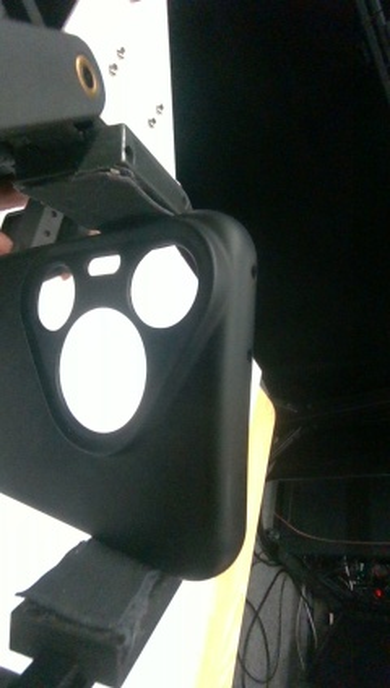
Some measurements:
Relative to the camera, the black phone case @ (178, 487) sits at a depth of 73 mm.
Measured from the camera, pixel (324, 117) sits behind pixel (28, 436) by 720 mm.
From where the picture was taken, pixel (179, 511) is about 73 mm away.
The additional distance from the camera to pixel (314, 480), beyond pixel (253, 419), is 924 mm.
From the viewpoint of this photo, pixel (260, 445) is 583 mm away.
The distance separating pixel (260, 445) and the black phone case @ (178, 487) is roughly 540 mm.
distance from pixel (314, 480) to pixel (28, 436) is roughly 1628 mm
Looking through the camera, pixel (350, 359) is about 1339 mm away.
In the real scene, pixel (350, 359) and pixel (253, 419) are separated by 898 mm, point to point.
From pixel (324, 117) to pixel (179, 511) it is 973 mm.
